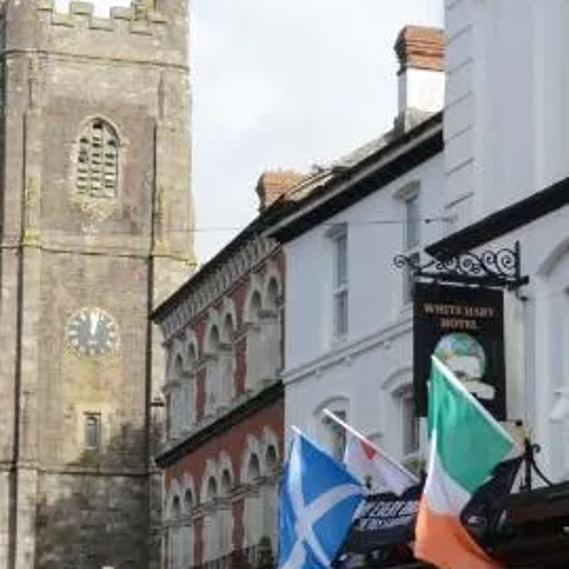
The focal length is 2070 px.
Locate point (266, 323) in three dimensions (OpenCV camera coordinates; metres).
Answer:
(-0.32, 0.70, 37.12)

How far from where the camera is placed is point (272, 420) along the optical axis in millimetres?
35933

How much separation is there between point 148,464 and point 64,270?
26.1 ft

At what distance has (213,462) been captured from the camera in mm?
40859

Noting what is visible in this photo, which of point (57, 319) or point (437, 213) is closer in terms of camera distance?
point (437, 213)

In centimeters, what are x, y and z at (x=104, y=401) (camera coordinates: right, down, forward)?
(-657, 427, 7607)

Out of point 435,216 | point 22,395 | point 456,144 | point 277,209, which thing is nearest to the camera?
point 456,144

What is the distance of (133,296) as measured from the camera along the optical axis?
256ft

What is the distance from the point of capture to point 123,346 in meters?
76.9

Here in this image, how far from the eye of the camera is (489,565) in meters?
16.5

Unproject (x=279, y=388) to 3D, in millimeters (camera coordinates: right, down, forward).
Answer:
(-89, 1763, 35060)

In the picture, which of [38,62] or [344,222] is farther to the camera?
[38,62]

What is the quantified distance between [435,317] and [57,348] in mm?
58012

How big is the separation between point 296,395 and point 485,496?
16.0m

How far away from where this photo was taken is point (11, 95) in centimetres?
7926

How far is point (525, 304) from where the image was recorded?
64.1 feet

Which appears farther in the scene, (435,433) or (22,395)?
(22,395)

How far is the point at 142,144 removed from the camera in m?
80.2

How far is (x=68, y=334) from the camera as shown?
3021 inches

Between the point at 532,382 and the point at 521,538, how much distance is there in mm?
3294

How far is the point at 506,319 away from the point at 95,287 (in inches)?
2321

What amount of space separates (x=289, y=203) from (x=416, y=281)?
14.3m

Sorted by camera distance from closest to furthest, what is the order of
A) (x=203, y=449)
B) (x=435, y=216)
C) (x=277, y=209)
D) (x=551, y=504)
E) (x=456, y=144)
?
(x=551, y=504) < (x=456, y=144) < (x=435, y=216) < (x=277, y=209) < (x=203, y=449)
